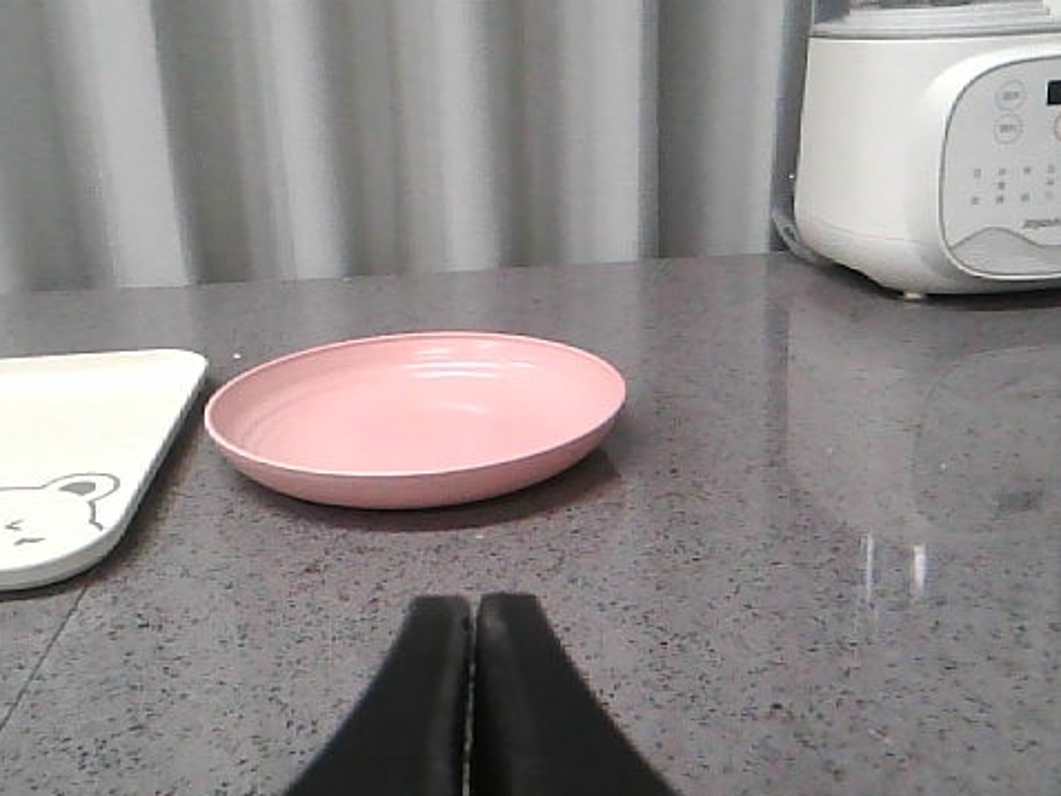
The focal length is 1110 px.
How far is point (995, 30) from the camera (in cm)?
64.3
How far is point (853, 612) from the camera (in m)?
0.371
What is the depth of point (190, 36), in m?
0.836
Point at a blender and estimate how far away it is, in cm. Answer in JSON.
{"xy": [993, 107], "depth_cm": 64.2}
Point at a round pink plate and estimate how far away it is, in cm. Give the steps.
Position in the image: (419, 419)
Edges: (208, 430), (616, 409)
Size in the image = √((616 - 208)² + (430 - 409)²) = 409 px
Real size ≈ 18.3 cm
Distance = focal length × real size / size in the image = 1110 × 18.3 / 409 = 49.7 cm
